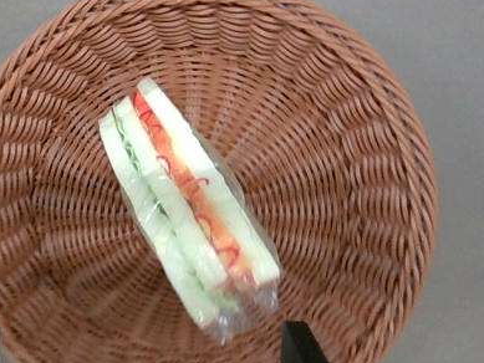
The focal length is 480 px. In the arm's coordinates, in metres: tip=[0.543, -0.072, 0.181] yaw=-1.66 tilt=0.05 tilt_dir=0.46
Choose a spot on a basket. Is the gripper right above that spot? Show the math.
Basket: pixel (350, 118)
Spot straight below the gripper: (157, 262)
Error right in the picture ≈ 0.117 m
Error up in the picture ≈ 0.069 m
Picture right, in the arm's axes = (cos(yaw), sin(yaw)) = (cos(-1.66), sin(-1.66)) = (-0.089, -0.996)
Picture up, in the arm's axes = (-sin(yaw), cos(yaw)) = (0.996, -0.089)
Move = error right * picture right + error up * picture up = 0.117 * (-0.089, -0.996) + 0.069 * (0.996, -0.089) = (0.058, -0.123) m
Target = tip + move = (0.543, -0.072) + (0.058, -0.123) = (0.601, -0.195) m
Distance to move = sqrt(0.058^2 + (-0.123)^2) = 0.136 m
Lined up (within 0.02 m)? 0.136 >= 0.02, so no
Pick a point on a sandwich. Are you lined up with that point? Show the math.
Sandwich: pixel (188, 211)
Spot straight below the gripper: (157, 262)
Error right in the picture ≈ 0.015 m
Error up in the picture ≈ 0.023 m
Picture right, in the arm's axes = (cos(yaw), sin(yaw)) = (cos(-1.66), sin(-1.66)) = (-0.089, -0.996)
Picture up, in the arm's axes = (-sin(yaw), cos(yaw)) = (0.996, -0.089)
Move = error right * picture right + error up * picture up = 0.015 * (-0.089, -0.996) + 0.023 * (0.996, -0.089) = (0.022, -0.017) m
Target = tip + move = (0.543, -0.072) + (0.022, -0.017) = (0.565, -0.089) m
Distance to move = sqrt(0.022^2 + (-0.017)^2) = 0.028 m
Lined up (within 0.02 m)? 0.028 >= 0.02, so no
